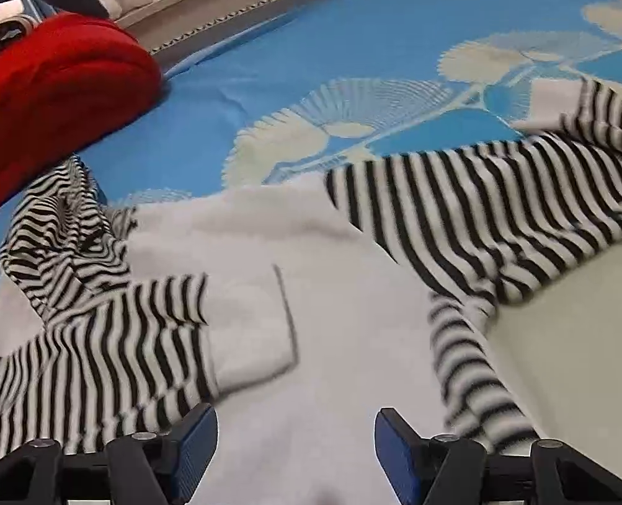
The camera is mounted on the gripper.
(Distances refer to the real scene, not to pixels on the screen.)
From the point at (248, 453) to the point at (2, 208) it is seventy-six centimetres.
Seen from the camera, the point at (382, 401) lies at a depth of twenty-five centimetres.
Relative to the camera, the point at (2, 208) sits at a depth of seventy-four centimetres.
